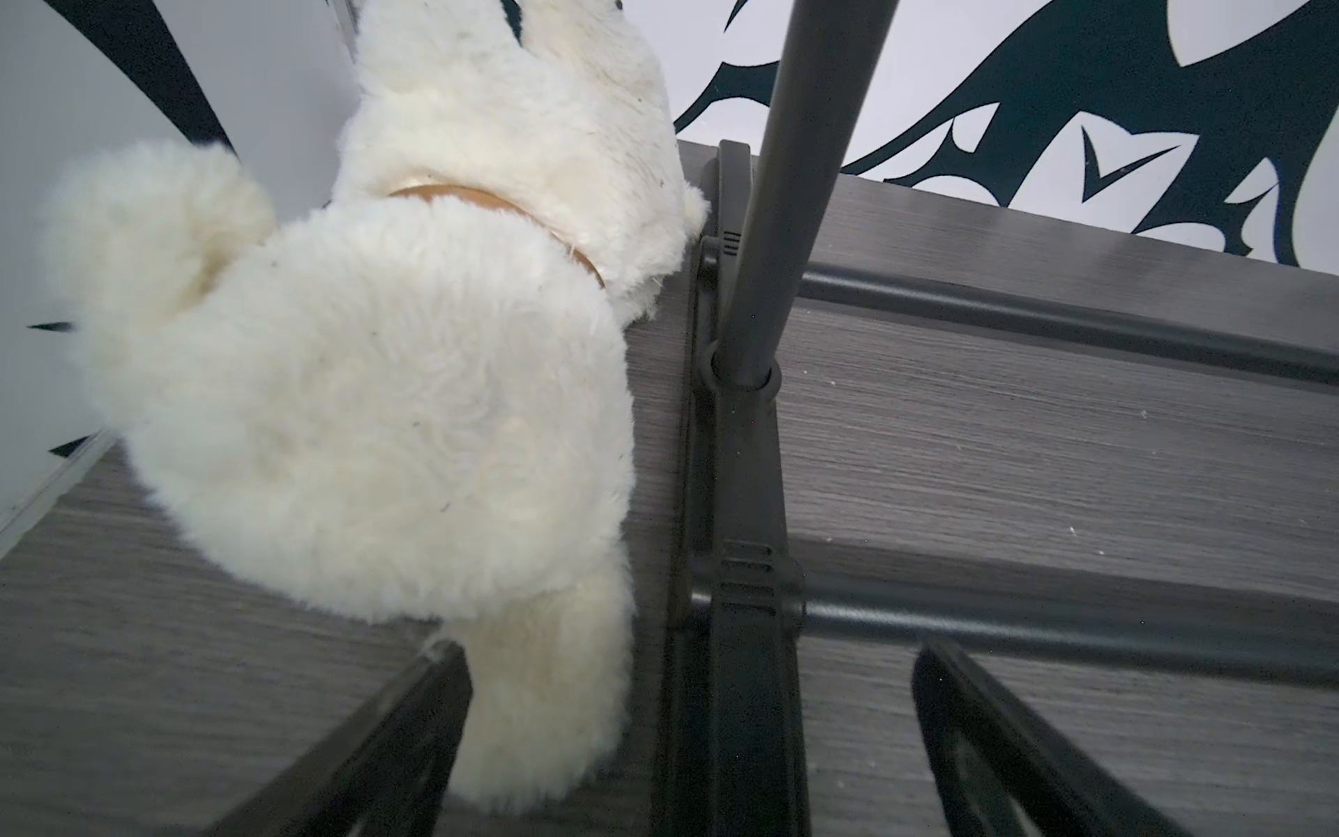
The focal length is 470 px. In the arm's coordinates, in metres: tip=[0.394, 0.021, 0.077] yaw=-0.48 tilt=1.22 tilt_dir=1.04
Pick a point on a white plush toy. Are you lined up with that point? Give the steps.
White plush toy: at (360, 376)
Spot straight below the gripper: (653, 728)
Error right in the picture ~ -0.068 m
Error up in the picture ~ 0.038 m
Picture right, in the arm's axes = (cos(yaw), sin(yaw)) = (cos(-0.48), sin(-0.48)) = (0.887, -0.462)
Picture up, in the arm's axes = (-sin(yaw), cos(yaw)) = (0.462, 0.887)
Move = error right * picture right + error up * picture up = -0.068 * (0.887, -0.462) + 0.038 * (0.462, 0.887) = (-0.043, 0.065) m
Goal = tip + move = (0.394, 0.021) + (-0.043, 0.065) = (0.351, 0.086) m
Distance to move = sqrt((-0.043)**2 + 0.065**2) = 0.078 m
Lined up (within 0.02 m)? 0.078 >= 0.02, so no
